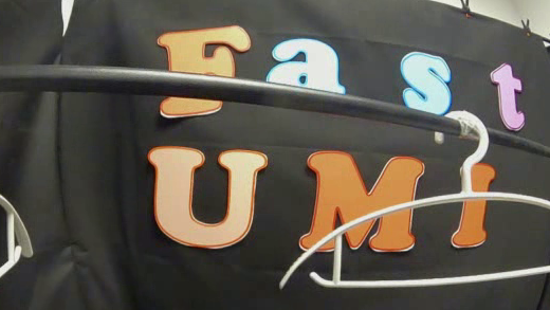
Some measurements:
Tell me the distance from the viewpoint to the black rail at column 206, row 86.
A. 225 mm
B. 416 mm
A. 225 mm
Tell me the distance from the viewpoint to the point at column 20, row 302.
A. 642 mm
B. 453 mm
A. 642 mm
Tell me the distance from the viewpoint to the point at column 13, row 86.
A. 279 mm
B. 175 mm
B. 175 mm
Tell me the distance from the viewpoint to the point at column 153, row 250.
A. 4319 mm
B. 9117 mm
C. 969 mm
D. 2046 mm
C. 969 mm
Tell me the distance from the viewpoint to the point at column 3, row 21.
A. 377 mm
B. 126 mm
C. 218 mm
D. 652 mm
D. 652 mm
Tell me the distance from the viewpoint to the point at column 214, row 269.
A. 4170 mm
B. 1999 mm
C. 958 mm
C. 958 mm
